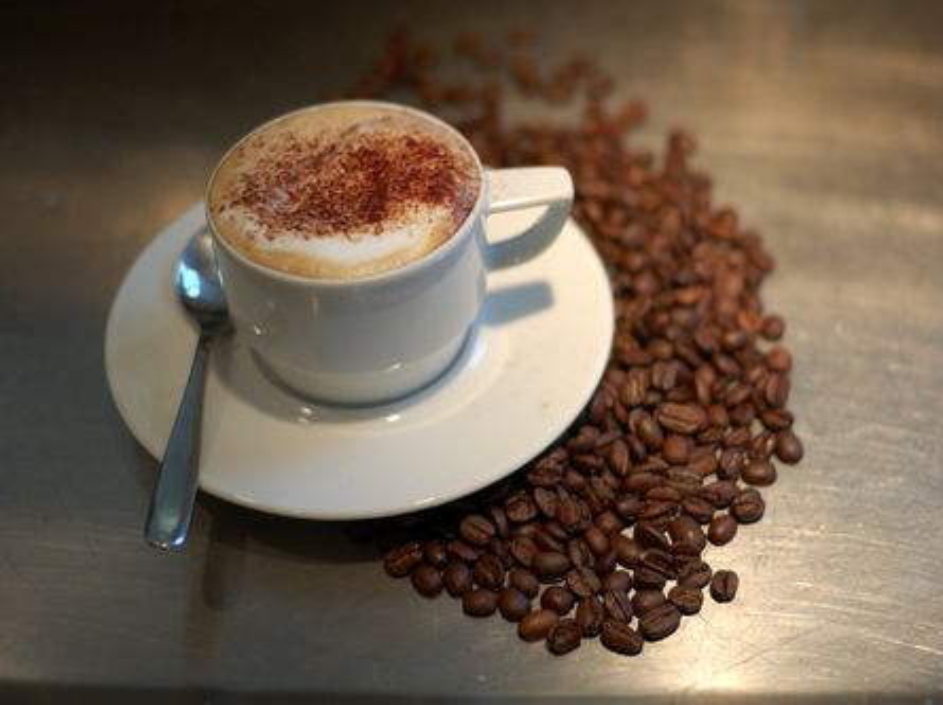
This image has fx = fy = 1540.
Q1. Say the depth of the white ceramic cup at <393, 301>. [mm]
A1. roughly 443 millimetres

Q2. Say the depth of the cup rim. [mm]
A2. roughly 434 millimetres

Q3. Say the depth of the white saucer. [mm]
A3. roughly 474 millimetres

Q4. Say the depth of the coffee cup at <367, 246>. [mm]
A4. roughly 440 millimetres

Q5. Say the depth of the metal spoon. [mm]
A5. roughly 469 millimetres

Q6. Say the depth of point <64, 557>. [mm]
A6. roughly 497 millimetres

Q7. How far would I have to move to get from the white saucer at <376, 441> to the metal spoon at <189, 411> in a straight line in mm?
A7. roughly 57 millimetres

